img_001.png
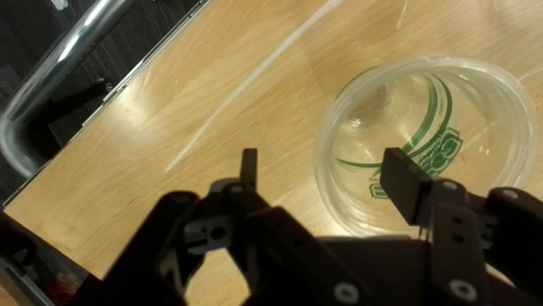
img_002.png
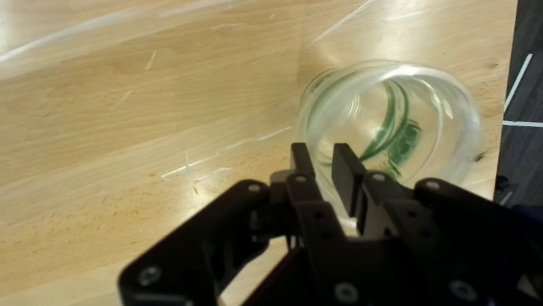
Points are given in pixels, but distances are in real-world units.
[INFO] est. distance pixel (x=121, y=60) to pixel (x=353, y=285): 0.260m
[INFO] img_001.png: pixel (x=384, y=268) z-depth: 0.084m
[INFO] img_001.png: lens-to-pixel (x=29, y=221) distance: 0.311m
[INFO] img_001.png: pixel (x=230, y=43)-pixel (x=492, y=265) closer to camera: pixel (x=492, y=265)
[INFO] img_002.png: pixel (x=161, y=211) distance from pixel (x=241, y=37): 0.195m
